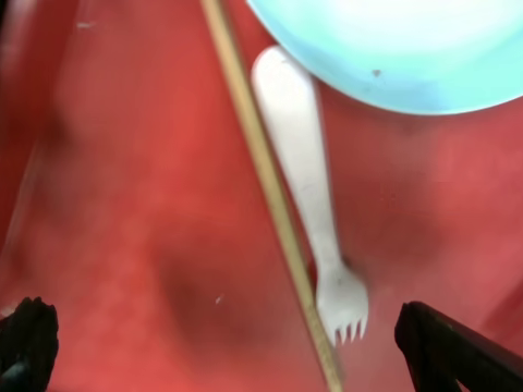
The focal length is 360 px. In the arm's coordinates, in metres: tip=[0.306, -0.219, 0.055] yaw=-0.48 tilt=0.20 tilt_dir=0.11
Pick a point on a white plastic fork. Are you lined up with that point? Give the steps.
White plastic fork: pixel (310, 207)
Where the gripper would land: (202, 223)
Error right in the picture ≈ 0.048 m
Error up in the picture ≈ 0.007 m
Picture right, in the arm's axes = (cos(yaw), sin(yaw)) = (cos(-0.48), sin(-0.48)) = (0.887, -0.462)
Picture up, in the arm's axes = (-sin(yaw), cos(yaw)) = (0.462, 0.887)
Move = error right * picture right + error up * picture up = 0.048 * (0.887, -0.462) + 0.007 * (0.462, 0.887) = (0.046, -0.016) m
Goal = tip + move = (0.306, -0.219) + (0.046, -0.016) = (0.352, -0.235) m
Length of the move = sqrt(0.046^2 + (-0.016)^2) = 0.049 m
Lined up (within 0.02 m)? 0.049 >= 0.02, so no
